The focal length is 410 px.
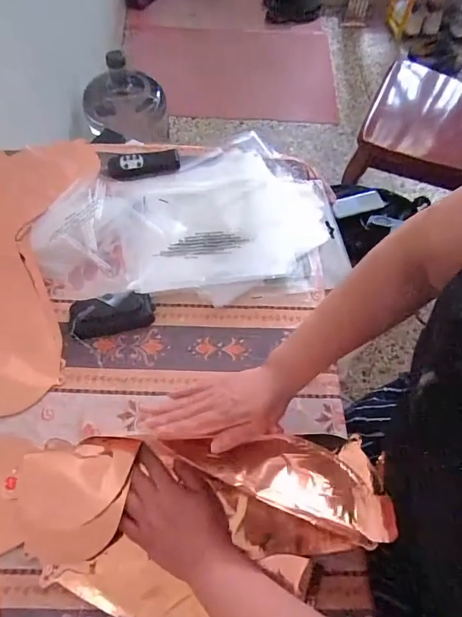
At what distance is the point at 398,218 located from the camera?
2.957 feet

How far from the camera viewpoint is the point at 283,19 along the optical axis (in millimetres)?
1903

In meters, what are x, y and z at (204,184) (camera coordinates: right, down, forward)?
(-0.041, -0.193, 0.645)

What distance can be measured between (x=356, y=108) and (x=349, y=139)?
0.22m

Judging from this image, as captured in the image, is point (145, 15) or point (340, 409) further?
point (145, 15)

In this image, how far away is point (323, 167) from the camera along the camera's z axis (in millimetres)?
1615

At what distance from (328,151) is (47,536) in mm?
1604

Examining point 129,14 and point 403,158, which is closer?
point 403,158

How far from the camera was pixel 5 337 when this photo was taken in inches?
20.79

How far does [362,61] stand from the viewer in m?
1.83

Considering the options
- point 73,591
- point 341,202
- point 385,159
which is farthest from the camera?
point 385,159

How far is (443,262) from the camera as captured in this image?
379 millimetres

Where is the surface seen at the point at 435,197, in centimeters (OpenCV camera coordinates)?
(73.7, -39.9, 148.8)

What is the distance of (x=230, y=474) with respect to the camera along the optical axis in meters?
0.43

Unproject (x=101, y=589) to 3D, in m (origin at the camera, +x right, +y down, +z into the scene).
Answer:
(-0.130, 0.283, 0.416)

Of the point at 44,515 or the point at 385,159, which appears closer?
the point at 44,515

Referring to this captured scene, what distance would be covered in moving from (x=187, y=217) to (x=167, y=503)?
38.4 centimetres

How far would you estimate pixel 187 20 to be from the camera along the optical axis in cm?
204.9

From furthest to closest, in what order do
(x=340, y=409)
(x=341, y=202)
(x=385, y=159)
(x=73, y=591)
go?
(x=385, y=159) > (x=341, y=202) > (x=340, y=409) > (x=73, y=591)

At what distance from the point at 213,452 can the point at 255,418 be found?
5.8 cm

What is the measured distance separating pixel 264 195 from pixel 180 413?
357 millimetres

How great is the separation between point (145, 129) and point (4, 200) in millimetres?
822

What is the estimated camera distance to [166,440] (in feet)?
1.49
